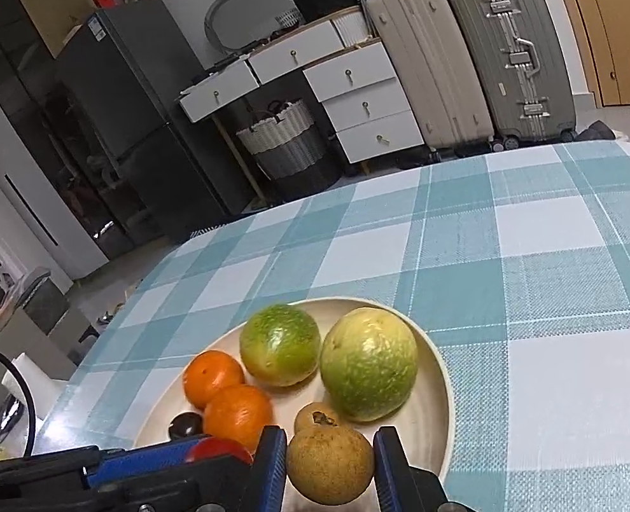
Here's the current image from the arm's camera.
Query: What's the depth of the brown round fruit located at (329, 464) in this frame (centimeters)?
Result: About 10.1 cm.
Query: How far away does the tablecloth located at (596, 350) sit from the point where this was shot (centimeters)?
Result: About 16.1 cm.
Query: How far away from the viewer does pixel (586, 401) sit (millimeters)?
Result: About 142 mm.
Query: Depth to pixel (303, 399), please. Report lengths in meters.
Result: About 0.220 m.
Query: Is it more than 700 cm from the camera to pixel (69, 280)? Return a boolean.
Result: False
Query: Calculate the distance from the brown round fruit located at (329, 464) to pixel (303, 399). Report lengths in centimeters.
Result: About 12.2 cm.
